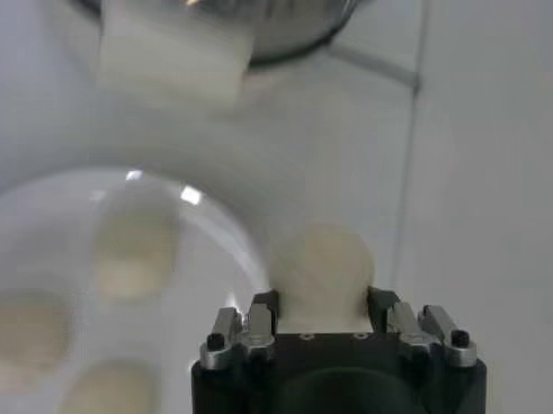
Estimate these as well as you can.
Operator: From where this photo was taken, how far away is the point at x=542, y=127? (in m) Answer in JSON.
Robot: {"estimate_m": 0.634}
Operator: Using depth, how far is the point at x=517, y=268 from the point at x=470, y=57? (in m) Answer in JSON.
Robot: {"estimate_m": 0.359}
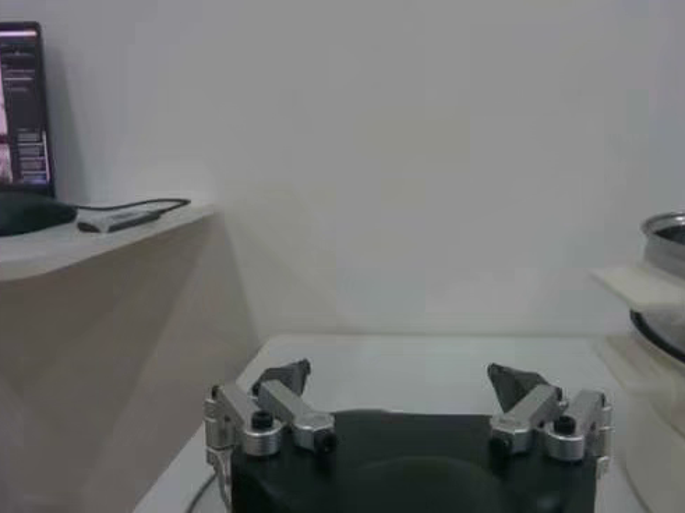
Operator: From where this photo was taken, how far away is the point at x=558, y=131? (in m) Answer in JSON.
Robot: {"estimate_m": 0.593}
Operator: Using depth, how far is the point at x=64, y=269 from the point at x=484, y=361? (in m) Answer in JSON.
Robot: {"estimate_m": 0.676}
